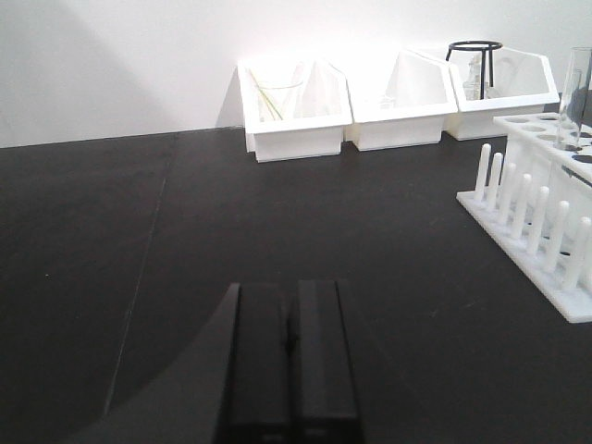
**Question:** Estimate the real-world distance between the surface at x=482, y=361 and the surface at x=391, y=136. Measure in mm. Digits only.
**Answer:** 435

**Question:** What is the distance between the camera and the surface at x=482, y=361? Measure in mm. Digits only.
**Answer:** 326

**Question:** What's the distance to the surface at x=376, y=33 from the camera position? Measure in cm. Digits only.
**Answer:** 84.5

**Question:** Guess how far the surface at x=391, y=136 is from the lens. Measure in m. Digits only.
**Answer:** 0.704

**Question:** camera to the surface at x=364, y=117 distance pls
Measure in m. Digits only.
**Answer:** 0.667

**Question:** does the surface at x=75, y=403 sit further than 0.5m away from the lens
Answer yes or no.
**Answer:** No.

